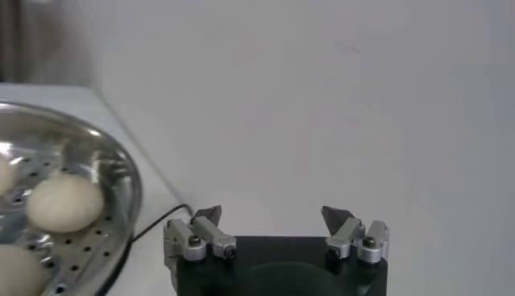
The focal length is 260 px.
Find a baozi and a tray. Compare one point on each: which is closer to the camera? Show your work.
Baozi: at (64, 200), depth: about 29.8 cm
Tray: at (104, 173), depth: about 37.0 cm
Depths: 29.8 < 37.0
Answer: baozi
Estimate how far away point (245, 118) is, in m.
0.47
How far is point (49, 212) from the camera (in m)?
0.29
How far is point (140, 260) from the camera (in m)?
0.47
